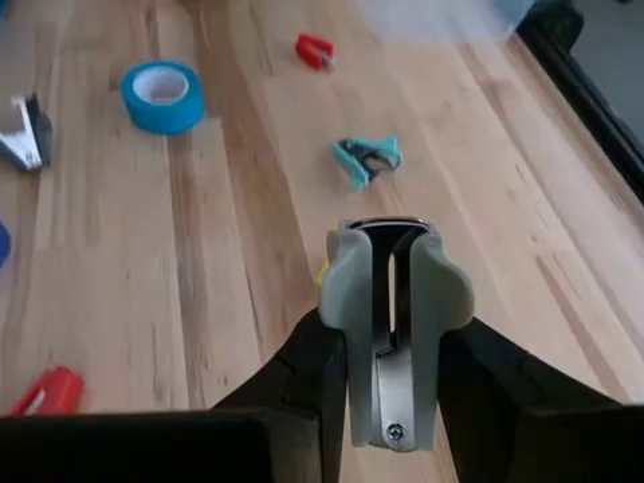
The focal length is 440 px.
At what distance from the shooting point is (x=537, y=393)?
6.0 centimetres

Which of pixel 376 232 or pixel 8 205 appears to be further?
pixel 8 205

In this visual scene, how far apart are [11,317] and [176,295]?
95mm

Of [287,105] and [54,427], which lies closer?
[54,427]

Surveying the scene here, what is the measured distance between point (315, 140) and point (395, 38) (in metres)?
0.18

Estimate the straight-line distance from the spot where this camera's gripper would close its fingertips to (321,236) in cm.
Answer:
22.2

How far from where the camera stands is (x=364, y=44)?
1.523 feet

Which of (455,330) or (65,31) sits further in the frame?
(65,31)

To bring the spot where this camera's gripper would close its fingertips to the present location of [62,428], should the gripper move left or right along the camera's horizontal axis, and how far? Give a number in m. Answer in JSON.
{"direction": "left", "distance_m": 0.039}

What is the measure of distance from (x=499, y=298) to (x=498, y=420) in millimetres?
274

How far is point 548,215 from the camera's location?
36.4cm

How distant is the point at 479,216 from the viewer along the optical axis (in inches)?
13.98

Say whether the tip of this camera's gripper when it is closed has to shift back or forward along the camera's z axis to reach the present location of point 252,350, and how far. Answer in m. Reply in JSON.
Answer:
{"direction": "forward", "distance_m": 0.169}

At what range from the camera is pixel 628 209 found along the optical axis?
0.38 meters

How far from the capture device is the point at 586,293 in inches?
12.84

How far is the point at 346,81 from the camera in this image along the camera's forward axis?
1.406 ft

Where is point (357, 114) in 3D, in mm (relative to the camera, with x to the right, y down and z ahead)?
(34, -118, 404)

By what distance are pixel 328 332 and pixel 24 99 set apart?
350 mm

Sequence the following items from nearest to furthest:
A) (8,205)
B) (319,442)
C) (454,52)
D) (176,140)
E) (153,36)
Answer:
(319,442), (8,205), (176,140), (153,36), (454,52)

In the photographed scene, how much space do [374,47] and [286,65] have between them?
103mm

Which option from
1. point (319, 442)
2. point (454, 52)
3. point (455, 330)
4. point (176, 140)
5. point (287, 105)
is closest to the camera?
point (319, 442)

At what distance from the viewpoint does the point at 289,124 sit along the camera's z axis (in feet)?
1.27

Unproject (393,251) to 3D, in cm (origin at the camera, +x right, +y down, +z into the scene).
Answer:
(1.6, 0.2, 9.6)

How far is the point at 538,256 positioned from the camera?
0.34m

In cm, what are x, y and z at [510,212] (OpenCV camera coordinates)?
(16.2, -2.5, 36.1)

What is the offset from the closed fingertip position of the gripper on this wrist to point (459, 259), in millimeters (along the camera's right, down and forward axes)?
(89, -5, 223)

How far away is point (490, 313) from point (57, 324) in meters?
0.29
